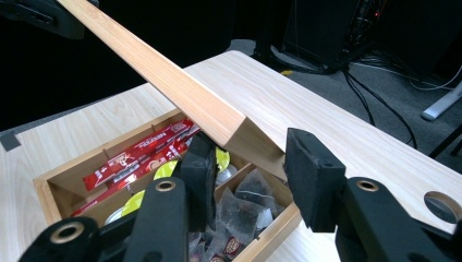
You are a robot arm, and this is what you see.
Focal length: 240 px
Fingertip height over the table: 22.9 centimetres
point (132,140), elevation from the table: 7.0 centimetres
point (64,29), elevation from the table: 23.0 centimetres
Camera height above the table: 31.4 centimetres
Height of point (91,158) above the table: 7.4 centimetres
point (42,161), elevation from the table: 0.0 centimetres
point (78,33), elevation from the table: 22.6 centimetres
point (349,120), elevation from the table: 0.0 centimetres
